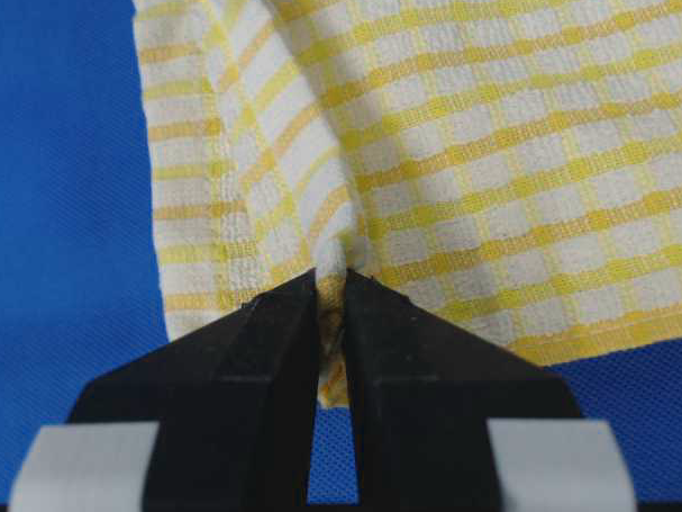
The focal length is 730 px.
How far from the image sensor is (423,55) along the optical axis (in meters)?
0.208

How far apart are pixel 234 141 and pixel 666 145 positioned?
11.9cm

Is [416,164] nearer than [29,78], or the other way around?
[416,164]

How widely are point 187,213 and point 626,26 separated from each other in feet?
0.440

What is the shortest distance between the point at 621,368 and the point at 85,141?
0.582 ft

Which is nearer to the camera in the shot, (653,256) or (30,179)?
(653,256)

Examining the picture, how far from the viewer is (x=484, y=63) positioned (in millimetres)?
206

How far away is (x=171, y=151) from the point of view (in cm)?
21.7

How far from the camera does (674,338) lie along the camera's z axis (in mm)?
184

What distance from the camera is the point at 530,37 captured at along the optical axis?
20.8cm

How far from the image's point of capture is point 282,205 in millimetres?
199

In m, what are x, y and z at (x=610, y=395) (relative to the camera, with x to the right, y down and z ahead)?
(0.069, 0.036, 0.186)

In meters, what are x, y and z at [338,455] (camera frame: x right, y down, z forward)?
(-0.001, 0.054, 0.199)

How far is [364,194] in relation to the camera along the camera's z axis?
0.200 metres

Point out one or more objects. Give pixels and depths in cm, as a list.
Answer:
- towel (469, 152): 19.9 cm

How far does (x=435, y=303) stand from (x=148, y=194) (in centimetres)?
9.8

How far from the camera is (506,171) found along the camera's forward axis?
0.197 metres
